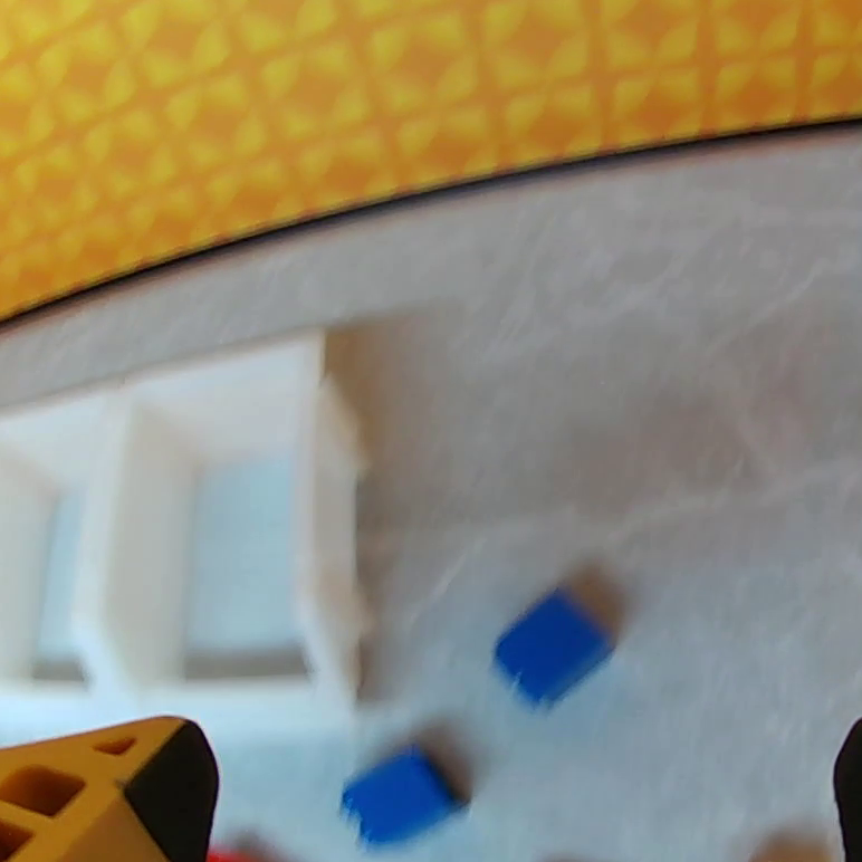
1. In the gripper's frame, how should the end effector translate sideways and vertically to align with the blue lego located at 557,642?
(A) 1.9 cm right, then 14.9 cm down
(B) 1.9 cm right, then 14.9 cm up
A
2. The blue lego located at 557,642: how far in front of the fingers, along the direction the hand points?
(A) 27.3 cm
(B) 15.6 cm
B
